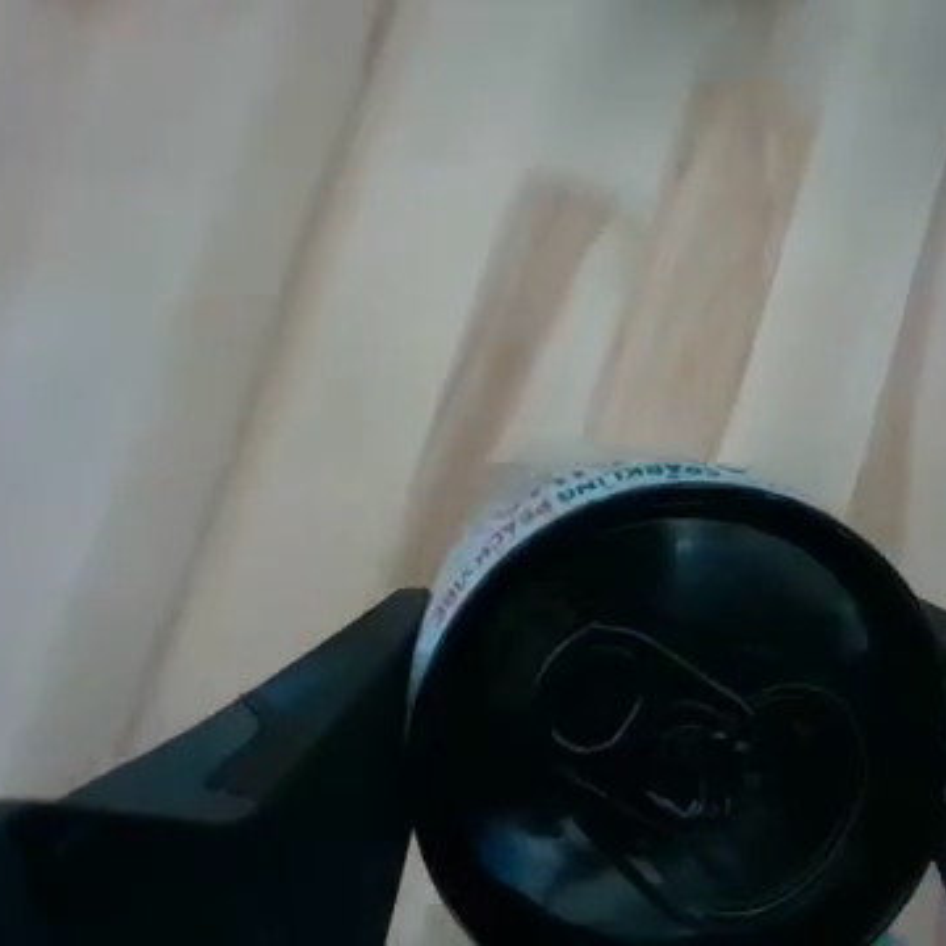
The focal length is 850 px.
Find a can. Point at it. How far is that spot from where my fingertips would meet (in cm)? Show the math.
Where the fingertips would meet: pixel (659, 630), depth: about 11.0 cm
Can: pixel (681, 734), depth: about 8.4 cm
Ahead = object depth - fingertip depth = 8.4 - 11.0 = -2.6 cm
Right of the fingertips: about 0.0 cm
Down from the fingertips: about 0.6 cm
Total distance = sqrt(ahead^2 + right^2 + down^2) = sqrt((-2.6)^2 + 0.0^2 + 0.6^2) = 2.7 cm
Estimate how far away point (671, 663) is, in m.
0.084
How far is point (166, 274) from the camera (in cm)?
25.8
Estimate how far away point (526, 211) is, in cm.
26.7
